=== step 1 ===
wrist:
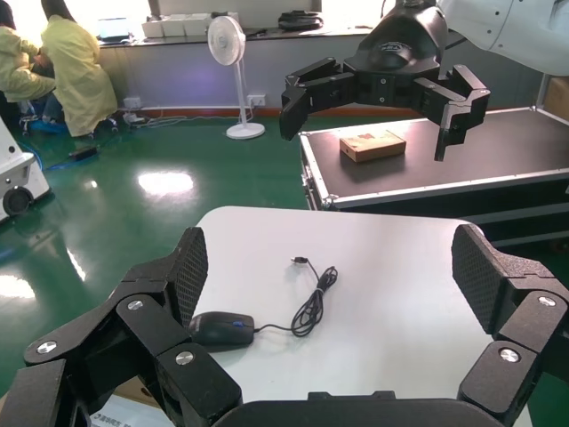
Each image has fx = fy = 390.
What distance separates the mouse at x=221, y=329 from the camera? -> 0.53 m
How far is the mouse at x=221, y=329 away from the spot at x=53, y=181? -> 2.66 m
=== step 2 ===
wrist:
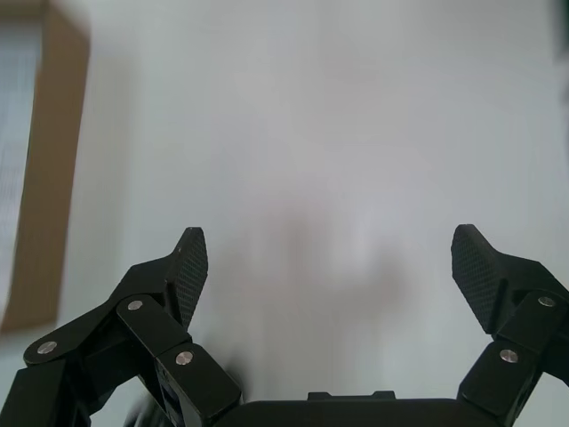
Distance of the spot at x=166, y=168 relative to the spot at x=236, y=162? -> 0.13 m
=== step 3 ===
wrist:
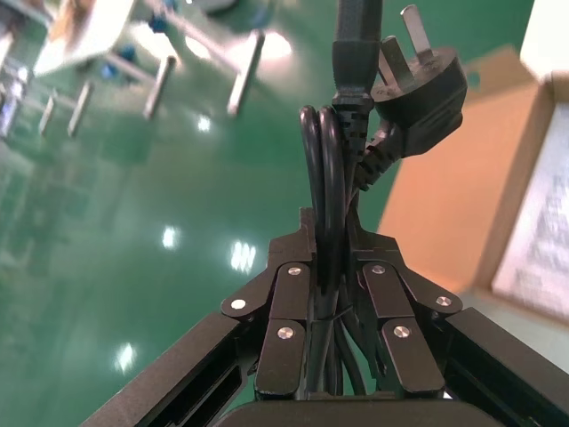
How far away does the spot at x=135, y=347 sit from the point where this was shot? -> 1.89 m
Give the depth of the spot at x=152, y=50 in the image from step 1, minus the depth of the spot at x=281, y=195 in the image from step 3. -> 1.92 m
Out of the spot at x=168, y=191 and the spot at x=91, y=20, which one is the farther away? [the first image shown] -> The spot at x=91, y=20
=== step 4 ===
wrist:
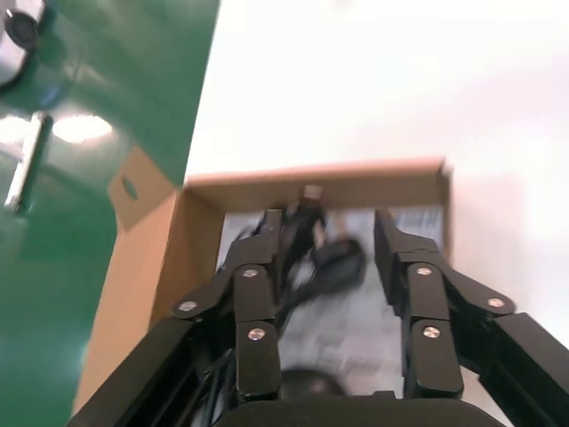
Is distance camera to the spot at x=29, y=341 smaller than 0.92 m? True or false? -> False
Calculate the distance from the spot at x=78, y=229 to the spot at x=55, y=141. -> 0.49 m
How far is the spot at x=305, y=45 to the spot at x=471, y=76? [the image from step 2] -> 0.36 m
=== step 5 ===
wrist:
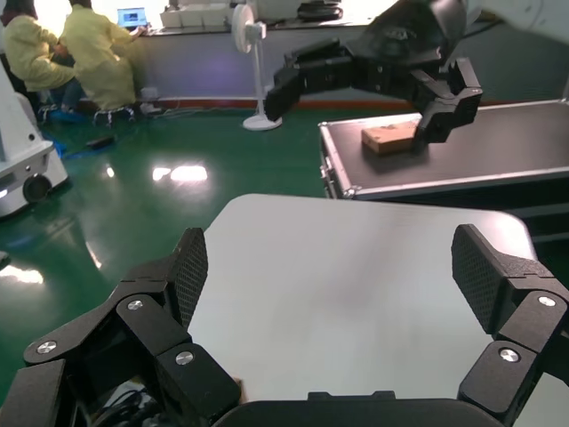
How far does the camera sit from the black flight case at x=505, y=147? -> 1.45 m
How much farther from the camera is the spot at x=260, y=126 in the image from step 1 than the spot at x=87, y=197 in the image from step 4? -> 2.04 m
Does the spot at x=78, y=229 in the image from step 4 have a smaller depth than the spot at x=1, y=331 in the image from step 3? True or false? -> True
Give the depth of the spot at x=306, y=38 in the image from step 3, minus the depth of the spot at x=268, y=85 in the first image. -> -1.75 m
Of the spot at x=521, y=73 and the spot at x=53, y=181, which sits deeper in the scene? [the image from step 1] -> The spot at x=521, y=73
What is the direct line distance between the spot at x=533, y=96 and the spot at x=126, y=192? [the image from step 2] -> 0.86 m
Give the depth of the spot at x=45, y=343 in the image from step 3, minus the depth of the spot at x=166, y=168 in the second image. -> 1.58 m
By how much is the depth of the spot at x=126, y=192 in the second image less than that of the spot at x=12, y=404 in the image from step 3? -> 1.61 m
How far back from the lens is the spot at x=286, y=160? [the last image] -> 2.91 m
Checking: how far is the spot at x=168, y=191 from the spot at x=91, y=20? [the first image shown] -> 2.11 m
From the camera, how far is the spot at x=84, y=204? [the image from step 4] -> 1.51 m
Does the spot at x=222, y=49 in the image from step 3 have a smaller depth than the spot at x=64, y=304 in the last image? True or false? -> False
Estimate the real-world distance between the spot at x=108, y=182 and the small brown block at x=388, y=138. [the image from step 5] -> 1.91 m
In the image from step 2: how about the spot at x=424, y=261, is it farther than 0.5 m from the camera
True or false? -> True
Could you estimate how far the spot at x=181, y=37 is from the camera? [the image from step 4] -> 1.68 m
